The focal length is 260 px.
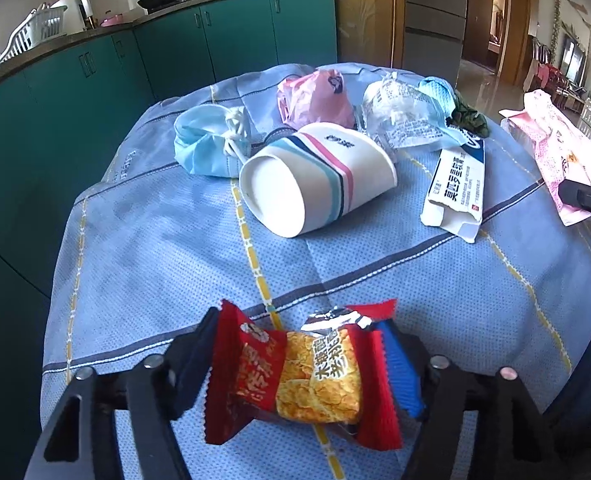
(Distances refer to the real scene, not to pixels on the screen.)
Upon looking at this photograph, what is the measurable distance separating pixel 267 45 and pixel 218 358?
5.815 ft

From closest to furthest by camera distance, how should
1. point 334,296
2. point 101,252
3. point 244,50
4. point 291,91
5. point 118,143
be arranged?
point 334,296 < point 101,252 < point 291,91 < point 118,143 < point 244,50

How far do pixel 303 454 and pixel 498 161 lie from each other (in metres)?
0.315

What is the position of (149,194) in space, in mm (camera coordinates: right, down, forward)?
(-134, -42, 207)

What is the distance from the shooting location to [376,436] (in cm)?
7.3

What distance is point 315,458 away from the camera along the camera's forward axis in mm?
86

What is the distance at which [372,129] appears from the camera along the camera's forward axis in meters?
0.212

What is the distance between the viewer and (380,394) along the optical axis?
0.078m

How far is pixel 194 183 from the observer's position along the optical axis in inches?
8.49

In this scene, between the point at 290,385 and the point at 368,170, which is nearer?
the point at 290,385

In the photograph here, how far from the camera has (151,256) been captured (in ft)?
0.539

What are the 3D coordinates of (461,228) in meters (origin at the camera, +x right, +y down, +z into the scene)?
(0.111, -0.009, 0.146)

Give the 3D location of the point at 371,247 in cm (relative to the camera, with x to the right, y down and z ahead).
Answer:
(4.6, 0.5, 15.3)

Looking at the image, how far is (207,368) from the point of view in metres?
0.082

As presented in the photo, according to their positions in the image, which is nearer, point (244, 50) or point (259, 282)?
point (259, 282)

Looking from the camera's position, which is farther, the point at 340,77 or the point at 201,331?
the point at 340,77

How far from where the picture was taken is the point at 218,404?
0.250ft

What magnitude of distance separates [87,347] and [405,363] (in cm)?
18.9

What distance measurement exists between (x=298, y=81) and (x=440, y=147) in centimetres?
13.8

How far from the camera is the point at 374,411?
0.252 feet

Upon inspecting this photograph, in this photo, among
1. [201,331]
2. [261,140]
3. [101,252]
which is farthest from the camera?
[261,140]

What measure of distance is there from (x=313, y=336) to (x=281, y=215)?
72 millimetres

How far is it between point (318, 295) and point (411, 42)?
1984 mm
